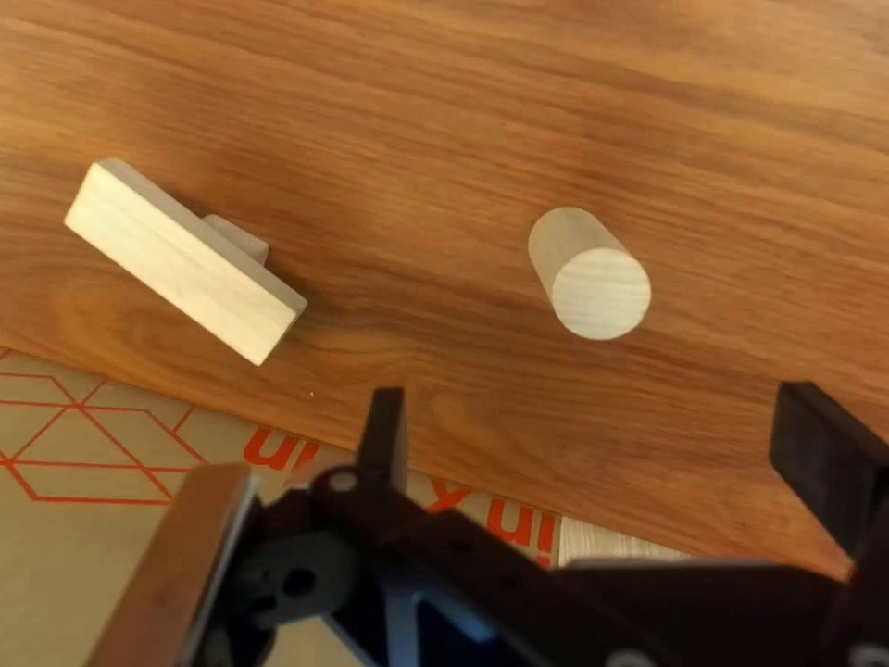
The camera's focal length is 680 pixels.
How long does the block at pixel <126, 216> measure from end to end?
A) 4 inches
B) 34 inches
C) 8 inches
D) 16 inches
A) 4 inches
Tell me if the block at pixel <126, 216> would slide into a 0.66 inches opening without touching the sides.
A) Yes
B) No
B) No
